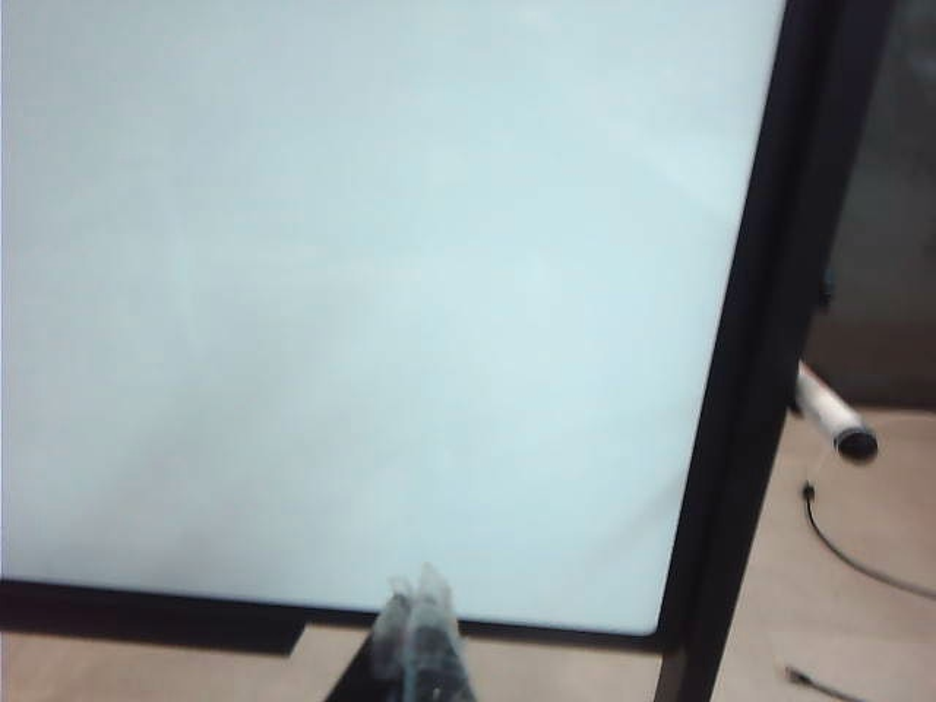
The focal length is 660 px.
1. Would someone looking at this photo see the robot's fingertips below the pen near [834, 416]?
Yes.
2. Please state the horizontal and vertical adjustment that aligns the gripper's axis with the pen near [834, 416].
6.3 inches right; 3.7 inches down.
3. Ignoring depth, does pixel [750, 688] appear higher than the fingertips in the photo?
No.
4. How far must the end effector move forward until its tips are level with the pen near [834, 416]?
6.8 inches.
